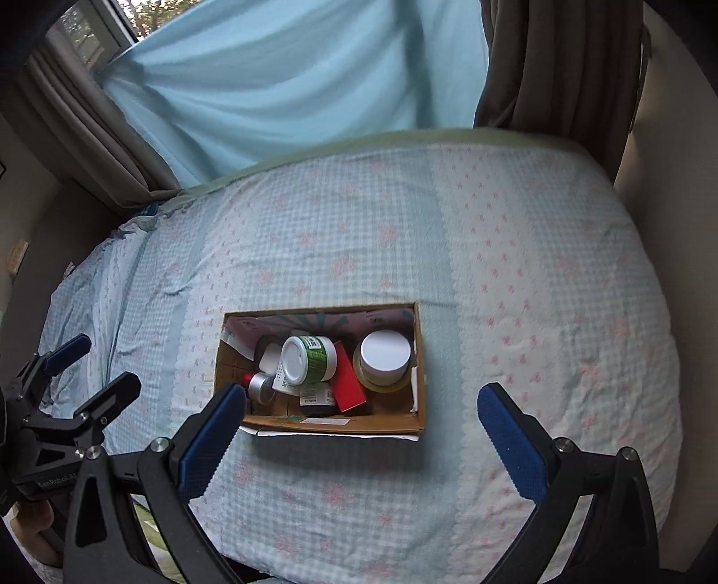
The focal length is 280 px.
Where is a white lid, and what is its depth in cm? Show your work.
Pixel: (385, 351)
Edge pixels: (385, 330), (385, 384)
Apparent size = 384 - 330 = 54 px
Physical size ≈ 7.3 cm
Distance from the camera = focal length × physical size / apparent size = 280 × 7.3 / 54 = 37.9 cm
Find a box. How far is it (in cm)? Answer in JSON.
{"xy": [397, 414], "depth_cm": 37.5}
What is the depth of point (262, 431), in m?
0.338
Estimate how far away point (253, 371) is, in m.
0.457
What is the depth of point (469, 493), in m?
0.308
